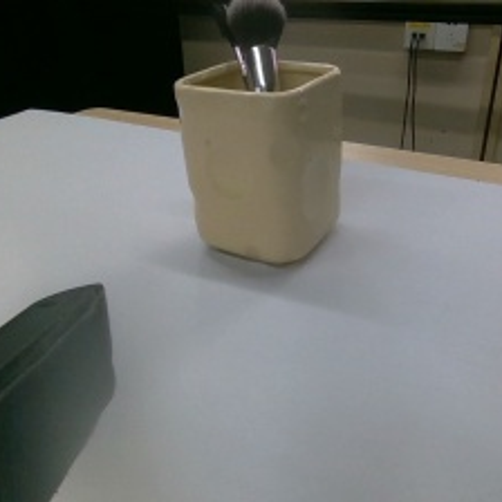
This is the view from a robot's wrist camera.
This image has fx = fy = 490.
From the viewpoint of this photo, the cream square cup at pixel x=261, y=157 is 27 cm away.
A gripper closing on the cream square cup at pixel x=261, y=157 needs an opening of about 9 cm.
